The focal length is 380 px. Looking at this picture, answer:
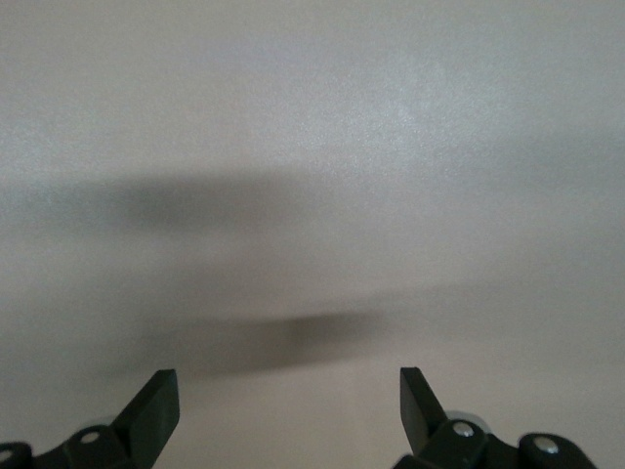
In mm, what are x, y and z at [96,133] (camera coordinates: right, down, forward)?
(-111, -52, 191)

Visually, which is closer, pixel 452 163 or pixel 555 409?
pixel 452 163

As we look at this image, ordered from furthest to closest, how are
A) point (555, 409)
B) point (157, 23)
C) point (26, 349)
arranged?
point (555, 409) → point (26, 349) → point (157, 23)

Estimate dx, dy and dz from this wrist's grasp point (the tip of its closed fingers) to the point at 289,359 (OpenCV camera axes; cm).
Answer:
(-0.4, 1.1, 5.3)

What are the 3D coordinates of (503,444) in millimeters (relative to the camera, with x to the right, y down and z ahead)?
(53, 59, 106)

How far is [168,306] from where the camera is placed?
20.7 centimetres

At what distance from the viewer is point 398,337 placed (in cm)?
21.8

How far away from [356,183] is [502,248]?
0.300ft

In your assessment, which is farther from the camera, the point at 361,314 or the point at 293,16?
the point at 361,314

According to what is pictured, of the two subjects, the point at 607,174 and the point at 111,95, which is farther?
the point at 607,174

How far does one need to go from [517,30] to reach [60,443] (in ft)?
1.111

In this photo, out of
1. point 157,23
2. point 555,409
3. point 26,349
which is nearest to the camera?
point 157,23

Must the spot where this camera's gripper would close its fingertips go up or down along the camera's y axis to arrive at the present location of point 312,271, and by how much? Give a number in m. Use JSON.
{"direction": "up", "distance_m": 0.040}

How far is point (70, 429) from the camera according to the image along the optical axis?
21.5 centimetres

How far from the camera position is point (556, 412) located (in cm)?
23.3

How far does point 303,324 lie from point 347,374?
40mm

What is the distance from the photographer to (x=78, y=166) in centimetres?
19.3

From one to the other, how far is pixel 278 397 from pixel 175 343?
0.067m

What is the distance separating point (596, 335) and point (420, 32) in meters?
0.203

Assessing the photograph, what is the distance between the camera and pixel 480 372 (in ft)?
0.738

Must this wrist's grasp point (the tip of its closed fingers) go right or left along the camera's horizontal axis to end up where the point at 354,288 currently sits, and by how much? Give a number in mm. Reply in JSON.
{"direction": "right", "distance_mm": 33}

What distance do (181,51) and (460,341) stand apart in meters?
0.219

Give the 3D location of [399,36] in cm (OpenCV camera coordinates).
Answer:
(4.3, -10.2, 19.1)

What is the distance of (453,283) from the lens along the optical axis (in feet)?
0.705

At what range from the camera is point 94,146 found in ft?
0.628

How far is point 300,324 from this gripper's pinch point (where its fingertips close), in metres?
0.051

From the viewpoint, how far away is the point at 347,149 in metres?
0.199
